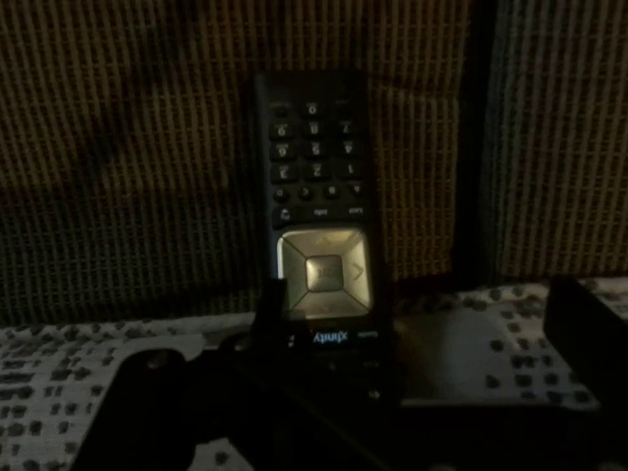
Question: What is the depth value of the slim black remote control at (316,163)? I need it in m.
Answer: 0.187 meters

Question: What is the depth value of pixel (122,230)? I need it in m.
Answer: 0.229 meters

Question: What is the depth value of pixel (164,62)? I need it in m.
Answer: 0.207 meters

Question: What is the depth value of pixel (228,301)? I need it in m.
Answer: 0.238 meters

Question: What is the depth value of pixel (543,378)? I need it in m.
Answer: 0.164 meters

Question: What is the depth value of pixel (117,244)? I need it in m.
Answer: 0.231 meters

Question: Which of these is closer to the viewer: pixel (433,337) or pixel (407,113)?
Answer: pixel (433,337)

